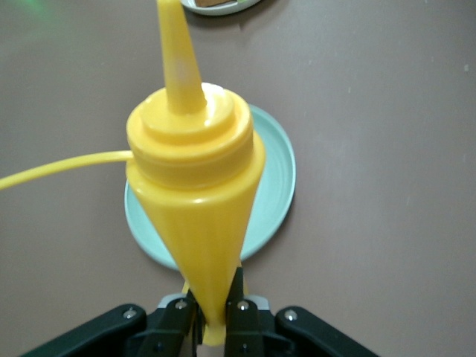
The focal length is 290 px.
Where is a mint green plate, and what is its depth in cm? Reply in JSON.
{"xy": [273, 198], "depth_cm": 31.0}
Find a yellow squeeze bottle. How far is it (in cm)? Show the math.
Position in the image: (194, 171)
Edges: (134, 158), (256, 186)
Size in the image = √((256 − 134)² + (186 − 158)²) = 125 px
True size ≈ 3.6 cm
Depth = focal length × true size / size in the image = 290 × 3.6 / 125 = 8.4 cm
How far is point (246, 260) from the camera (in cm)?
29.9
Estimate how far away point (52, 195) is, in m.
0.398
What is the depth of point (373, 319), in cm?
25.2
